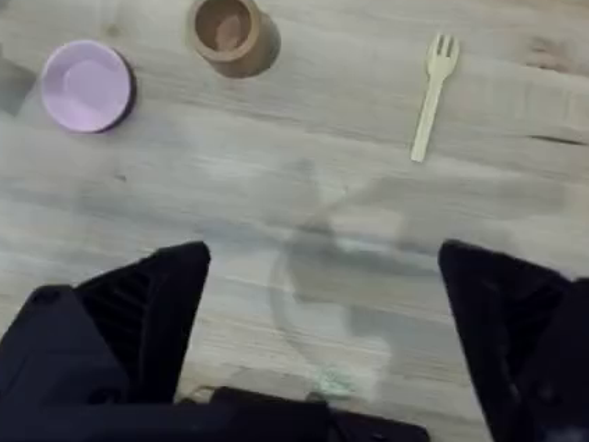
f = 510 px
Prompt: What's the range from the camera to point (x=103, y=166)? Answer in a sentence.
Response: In this image, the depth of point (x=103, y=166) is roughly 46.8cm.

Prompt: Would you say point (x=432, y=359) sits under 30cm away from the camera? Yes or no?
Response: no

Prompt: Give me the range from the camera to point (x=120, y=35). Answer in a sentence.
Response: Point (x=120, y=35) lies at roughly 46.0cm from the camera.

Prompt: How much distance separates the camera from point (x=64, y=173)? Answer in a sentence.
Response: Along the camera's viewing axis, point (x=64, y=173) is 47.1cm out.

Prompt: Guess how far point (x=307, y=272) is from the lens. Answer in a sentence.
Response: The range from the camera to point (x=307, y=272) is 45.9cm.

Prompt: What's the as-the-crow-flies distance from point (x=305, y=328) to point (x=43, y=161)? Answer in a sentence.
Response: Measured in 3D, the distance from point (x=305, y=328) to point (x=43, y=161) is 28.0cm.

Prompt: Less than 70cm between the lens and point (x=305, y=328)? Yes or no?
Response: yes

